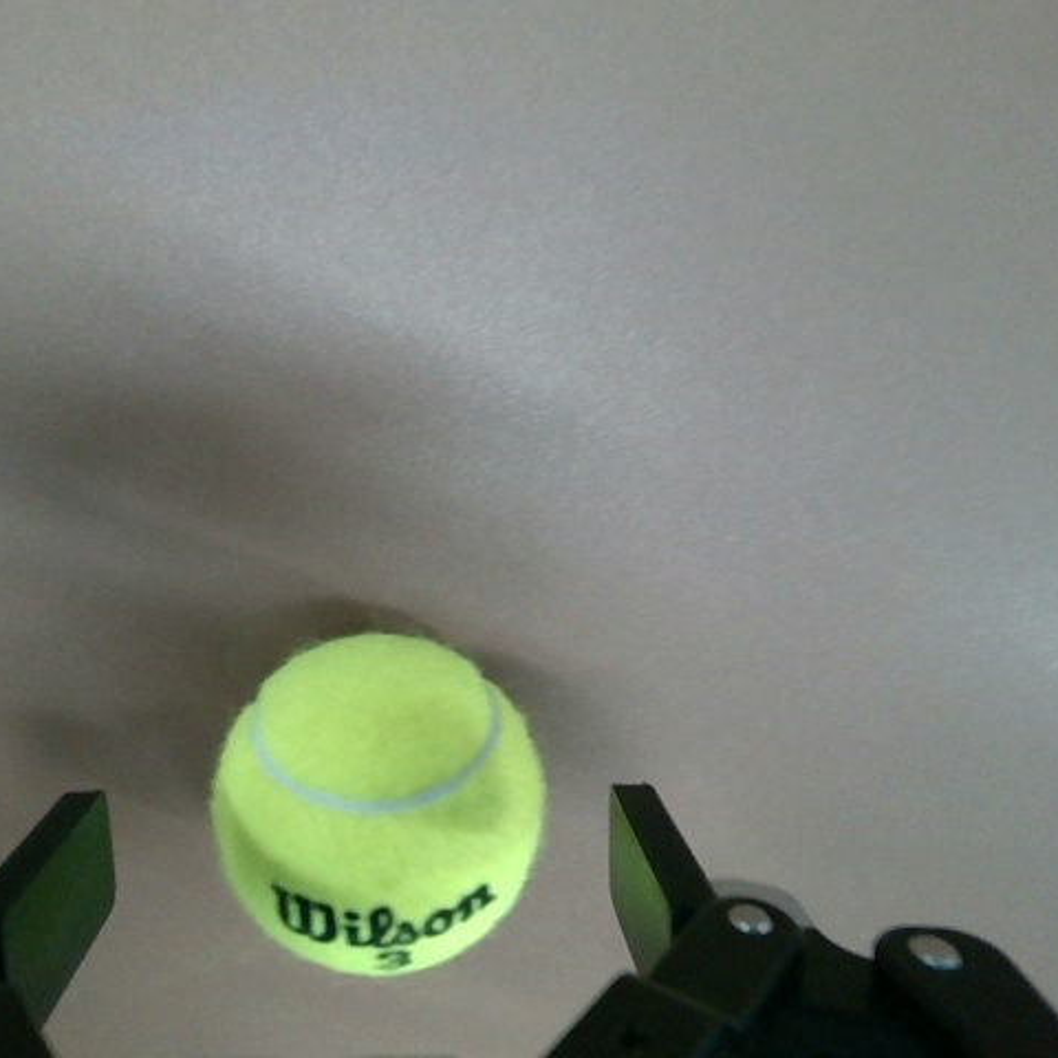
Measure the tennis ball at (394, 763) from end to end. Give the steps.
True size ≈ 6.5 cm
Endpoints: (315, 962), (441, 647)
Size in pixels = √((441 − 315)² + (962 − 647)²) = 339 px
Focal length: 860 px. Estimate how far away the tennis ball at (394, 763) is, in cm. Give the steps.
Distance = focal length × true size / size in pixels = 860 × 6.5 / 339 = 16.5 cm
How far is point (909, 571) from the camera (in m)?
0.211
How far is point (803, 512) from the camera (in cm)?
20.5
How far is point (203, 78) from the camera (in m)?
0.177
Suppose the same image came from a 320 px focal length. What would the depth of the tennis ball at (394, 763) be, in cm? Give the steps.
Distance = focal length × true size / size in pixels = 320 × 6.5 / 339 = 6.1 cm
